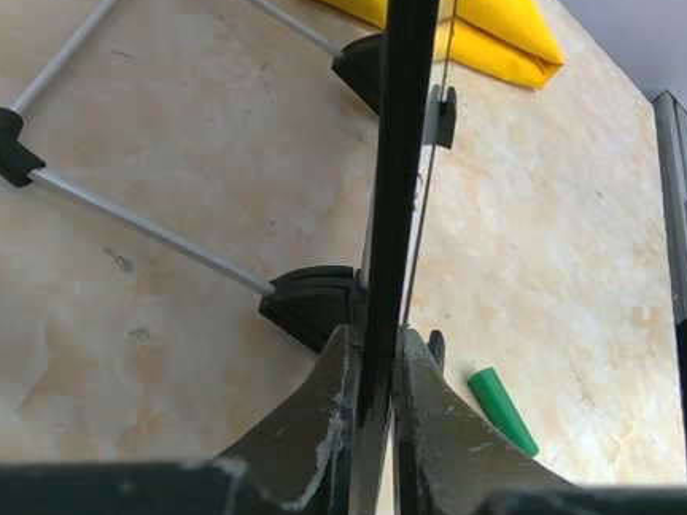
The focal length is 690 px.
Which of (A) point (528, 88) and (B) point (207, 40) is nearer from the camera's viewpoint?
(B) point (207, 40)

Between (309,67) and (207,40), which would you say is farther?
(309,67)

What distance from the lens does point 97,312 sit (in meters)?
0.207

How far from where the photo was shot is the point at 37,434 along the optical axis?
0.588 ft

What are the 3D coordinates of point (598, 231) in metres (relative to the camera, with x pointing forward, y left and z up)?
(0.468, -0.178, 0.018)

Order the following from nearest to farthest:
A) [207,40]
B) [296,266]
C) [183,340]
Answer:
[183,340] → [296,266] → [207,40]

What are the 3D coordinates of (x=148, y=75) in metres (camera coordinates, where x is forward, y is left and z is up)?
(0.270, 0.075, 0.071)

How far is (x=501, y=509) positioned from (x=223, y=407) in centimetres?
19.0

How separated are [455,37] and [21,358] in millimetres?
341

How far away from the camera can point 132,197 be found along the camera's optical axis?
236 mm

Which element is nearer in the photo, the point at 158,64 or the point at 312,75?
the point at 158,64

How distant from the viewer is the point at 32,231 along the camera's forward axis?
8.13 inches

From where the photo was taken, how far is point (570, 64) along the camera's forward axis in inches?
24.30

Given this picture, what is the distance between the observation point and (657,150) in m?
0.660

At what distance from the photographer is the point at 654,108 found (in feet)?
2.559

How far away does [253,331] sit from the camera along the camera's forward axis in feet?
0.784

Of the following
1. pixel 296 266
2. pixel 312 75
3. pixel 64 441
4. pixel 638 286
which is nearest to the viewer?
pixel 64 441

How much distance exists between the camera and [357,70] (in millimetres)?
338

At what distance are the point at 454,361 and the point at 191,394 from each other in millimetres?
129

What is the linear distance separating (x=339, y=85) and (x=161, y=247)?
15.7 centimetres

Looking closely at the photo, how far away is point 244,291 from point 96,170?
0.064 metres

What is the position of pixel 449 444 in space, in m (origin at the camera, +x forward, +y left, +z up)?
(0.084, -0.013, -0.023)

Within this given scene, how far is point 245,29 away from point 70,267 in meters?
0.164
